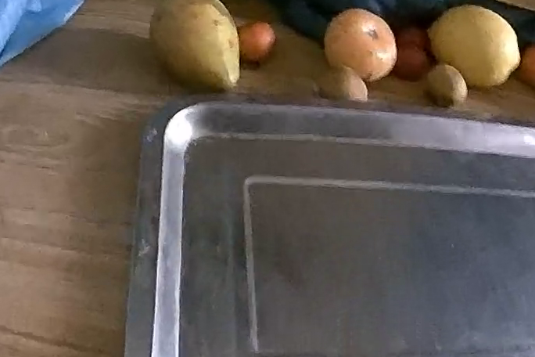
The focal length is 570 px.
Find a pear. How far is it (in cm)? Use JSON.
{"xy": [196, 38], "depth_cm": 31.5}
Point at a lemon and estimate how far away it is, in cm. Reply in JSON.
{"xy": [474, 45], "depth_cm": 32.9}
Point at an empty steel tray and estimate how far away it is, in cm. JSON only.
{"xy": [154, 244], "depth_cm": 25.7}
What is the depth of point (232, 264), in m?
0.267
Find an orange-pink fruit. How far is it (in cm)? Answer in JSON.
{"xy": [359, 45], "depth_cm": 32.8}
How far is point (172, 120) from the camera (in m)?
0.307
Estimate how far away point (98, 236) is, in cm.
27.5
